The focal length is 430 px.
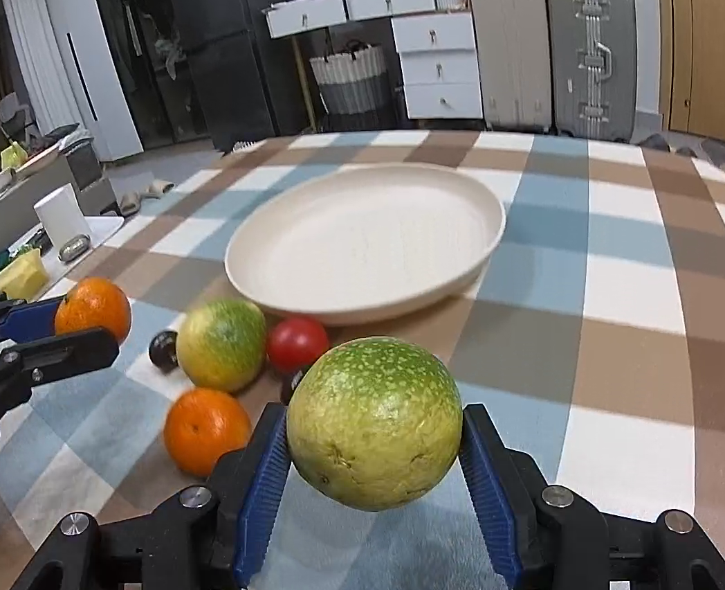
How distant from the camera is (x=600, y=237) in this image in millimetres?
275

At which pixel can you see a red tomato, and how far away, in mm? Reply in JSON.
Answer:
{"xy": [296, 343], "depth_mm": 209}

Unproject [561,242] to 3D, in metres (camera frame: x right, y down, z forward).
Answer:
(0.142, -0.039, 0.279)

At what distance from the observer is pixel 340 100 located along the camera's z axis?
185.1 centimetres

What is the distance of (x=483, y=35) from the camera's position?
4.663 ft

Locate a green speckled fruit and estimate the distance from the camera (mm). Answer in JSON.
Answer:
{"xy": [373, 422], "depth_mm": 95}

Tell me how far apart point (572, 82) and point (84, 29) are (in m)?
3.175

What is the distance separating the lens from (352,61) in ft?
5.554

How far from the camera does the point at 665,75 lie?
4.848 ft

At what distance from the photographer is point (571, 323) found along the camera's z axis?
8.54 inches

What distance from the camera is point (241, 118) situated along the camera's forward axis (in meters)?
2.157

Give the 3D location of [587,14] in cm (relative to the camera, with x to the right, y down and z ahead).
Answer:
(81.9, -105.1, 115.6)

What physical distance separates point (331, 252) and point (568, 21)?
1563mm

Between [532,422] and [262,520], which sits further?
[532,422]

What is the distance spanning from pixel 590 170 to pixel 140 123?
10.273ft

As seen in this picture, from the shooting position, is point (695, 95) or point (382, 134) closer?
point (382, 134)

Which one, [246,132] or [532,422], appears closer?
[532,422]

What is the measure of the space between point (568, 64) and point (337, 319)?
5.384 ft

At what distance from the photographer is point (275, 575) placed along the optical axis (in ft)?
0.460
